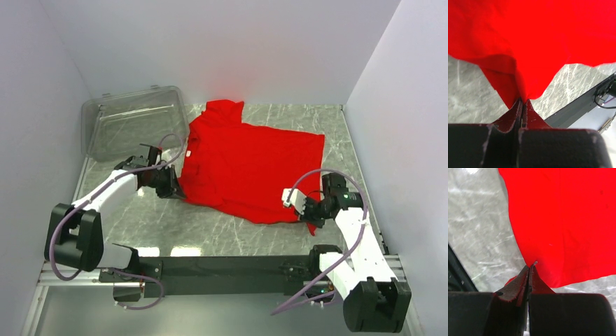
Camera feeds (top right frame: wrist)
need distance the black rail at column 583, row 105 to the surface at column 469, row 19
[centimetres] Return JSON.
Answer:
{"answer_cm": 42.7}
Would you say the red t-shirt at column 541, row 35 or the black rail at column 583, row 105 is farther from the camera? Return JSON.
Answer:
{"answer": "black rail"}
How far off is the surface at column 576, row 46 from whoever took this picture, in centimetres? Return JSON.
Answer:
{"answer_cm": 27.0}
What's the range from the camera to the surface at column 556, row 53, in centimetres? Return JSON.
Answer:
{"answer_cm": 23.8}
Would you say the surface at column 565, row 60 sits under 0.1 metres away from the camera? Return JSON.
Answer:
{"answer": false}
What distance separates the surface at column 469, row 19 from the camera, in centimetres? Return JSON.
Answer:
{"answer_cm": 14.4}
